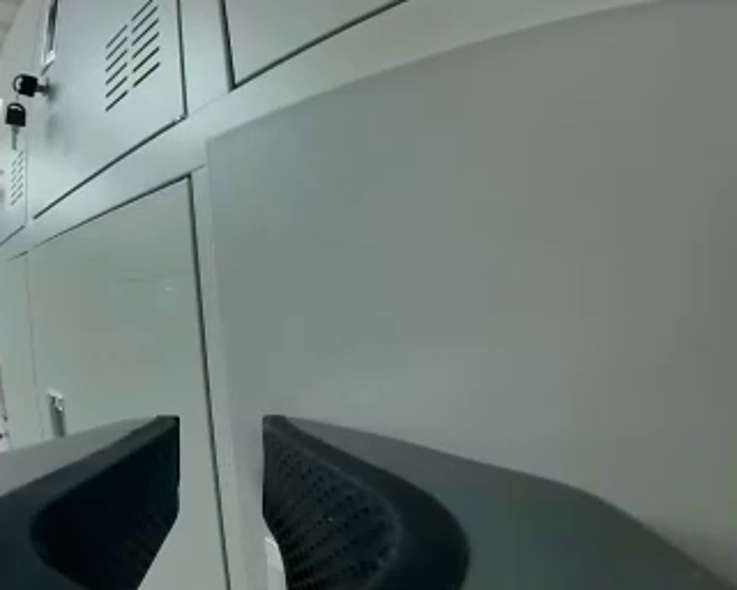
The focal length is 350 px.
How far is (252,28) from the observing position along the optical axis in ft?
0.39

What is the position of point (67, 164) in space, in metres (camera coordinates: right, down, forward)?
(-0.233, -0.103, 0.194)

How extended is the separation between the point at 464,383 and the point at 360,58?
0.360 feet

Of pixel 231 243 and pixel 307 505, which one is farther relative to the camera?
pixel 231 243

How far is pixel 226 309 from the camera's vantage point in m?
0.14

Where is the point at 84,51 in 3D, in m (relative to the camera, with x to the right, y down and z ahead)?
(-0.216, -0.202, 0.175)

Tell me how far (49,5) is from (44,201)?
256mm

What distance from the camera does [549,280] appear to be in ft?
0.34

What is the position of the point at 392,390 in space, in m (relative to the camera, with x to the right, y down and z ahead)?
(0.009, 0.031, 0.119)

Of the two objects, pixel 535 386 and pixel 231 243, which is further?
pixel 231 243

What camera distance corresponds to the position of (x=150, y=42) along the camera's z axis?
0.14 meters

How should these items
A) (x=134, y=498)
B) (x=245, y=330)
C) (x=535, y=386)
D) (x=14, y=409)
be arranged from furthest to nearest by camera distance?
(x=14, y=409)
(x=245, y=330)
(x=535, y=386)
(x=134, y=498)

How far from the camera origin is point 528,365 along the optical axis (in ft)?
0.33

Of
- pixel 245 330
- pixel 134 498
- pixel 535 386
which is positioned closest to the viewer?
pixel 134 498

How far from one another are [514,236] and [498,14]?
2.52 inches

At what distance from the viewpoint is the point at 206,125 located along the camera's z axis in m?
0.13

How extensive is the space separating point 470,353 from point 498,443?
2.9 centimetres

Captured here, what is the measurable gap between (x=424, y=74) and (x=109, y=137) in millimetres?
198

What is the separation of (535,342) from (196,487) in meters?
0.16

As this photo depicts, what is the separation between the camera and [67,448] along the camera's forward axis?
6.1 centimetres

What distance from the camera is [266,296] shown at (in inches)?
5.10

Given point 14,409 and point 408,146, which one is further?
point 14,409

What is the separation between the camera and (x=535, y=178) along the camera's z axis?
100mm
